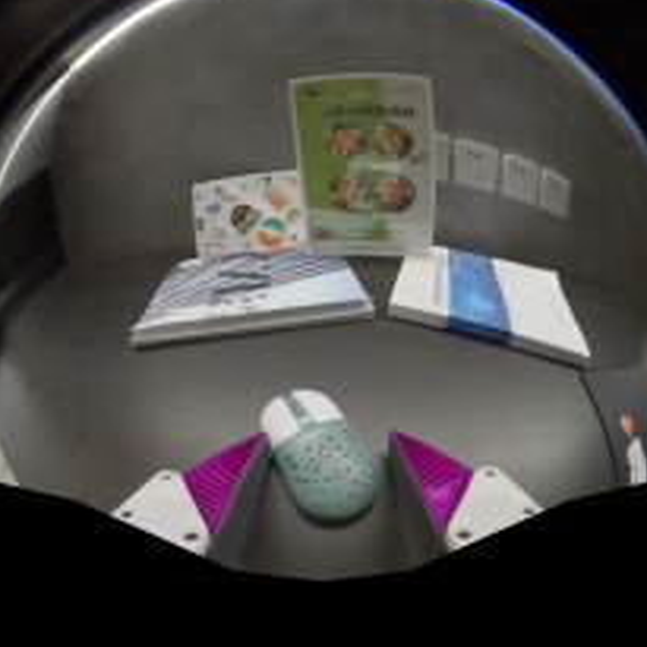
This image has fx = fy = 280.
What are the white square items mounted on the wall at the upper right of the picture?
They are electrical wall sockets.
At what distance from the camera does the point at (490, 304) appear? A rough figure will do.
approximately 310 millimetres
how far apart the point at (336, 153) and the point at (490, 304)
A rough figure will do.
approximately 309 millimetres
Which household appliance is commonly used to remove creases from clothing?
A clothes iron
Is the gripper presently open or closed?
It is open.
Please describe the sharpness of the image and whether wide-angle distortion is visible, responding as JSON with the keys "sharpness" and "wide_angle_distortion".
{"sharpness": "slightly soft", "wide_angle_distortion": true}
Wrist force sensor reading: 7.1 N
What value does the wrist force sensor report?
7.1 N
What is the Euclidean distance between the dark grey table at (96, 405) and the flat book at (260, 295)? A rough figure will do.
approximately 249 millimetres
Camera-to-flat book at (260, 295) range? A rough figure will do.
approximately 349 millimetres
